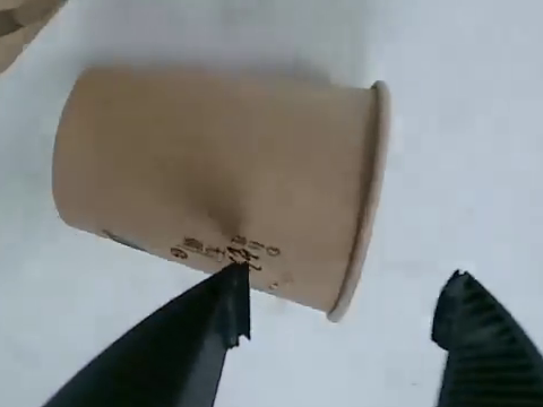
<question>Which object has the greater depth, pixel (125, 141) or pixel (286, 31)?</question>
<answer>pixel (286, 31)</answer>
<question>Which is the more faraway one, pixel (347, 388) or pixel (476, 88)?</question>
<answer>pixel (347, 388)</answer>
<question>the depth at pixel (517, 69)? No need to be exact. Spell it out.</question>
<answer>one hundred eighty-five millimetres</answer>
<question>Please determine how far apart pixel (382, 68) and pixel (269, 1) are. No need to be exact. Spell it out.</question>
<answer>forty-six millimetres</answer>
<question>From this vantage point, how far off is pixel (382, 68)? No need to be exact. Spell it out.</question>
<answer>one hundred eighty-four millimetres</answer>
<question>How far back from the lens is pixel (269, 1)? No need to be exact. Spell it out.</question>
<answer>one hundred seventy-three millimetres</answer>
<question>What's the as-the-crow-flies distance from pixel (347, 388) to pixel (517, 69)? No need to be exact. Spell it out.</question>
<answer>one hundred fifty-nine millimetres</answer>
